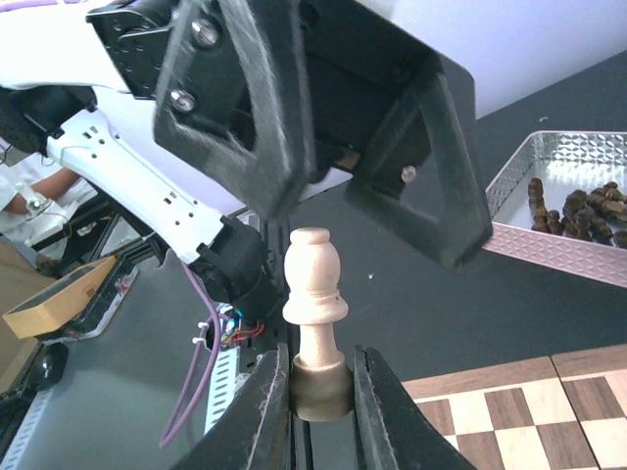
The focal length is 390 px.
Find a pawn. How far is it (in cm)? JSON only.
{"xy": [320, 377], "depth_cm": 8.3}
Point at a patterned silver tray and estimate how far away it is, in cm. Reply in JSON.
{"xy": [569, 161], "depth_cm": 49.2}
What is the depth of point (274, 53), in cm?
8.4
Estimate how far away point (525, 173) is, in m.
0.51
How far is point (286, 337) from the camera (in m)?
0.49
